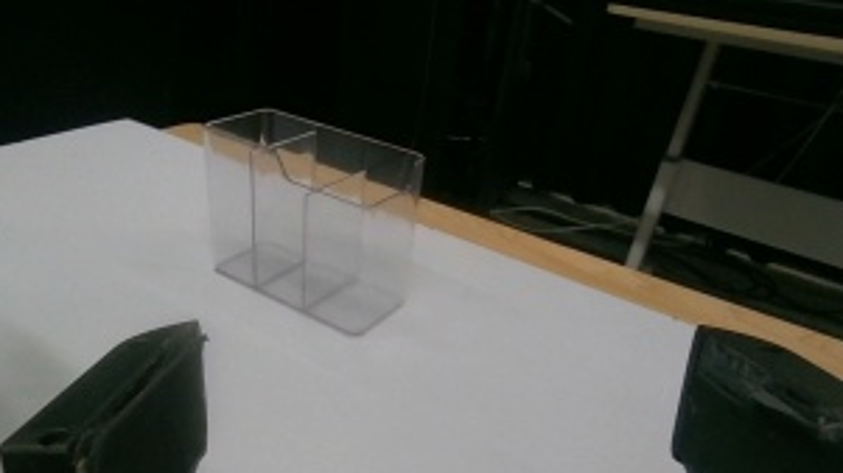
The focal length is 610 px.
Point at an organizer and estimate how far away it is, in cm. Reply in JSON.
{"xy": [329, 256], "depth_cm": 35.4}
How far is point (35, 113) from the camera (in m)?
1.294
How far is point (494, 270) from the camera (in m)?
0.463
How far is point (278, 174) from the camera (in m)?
0.349
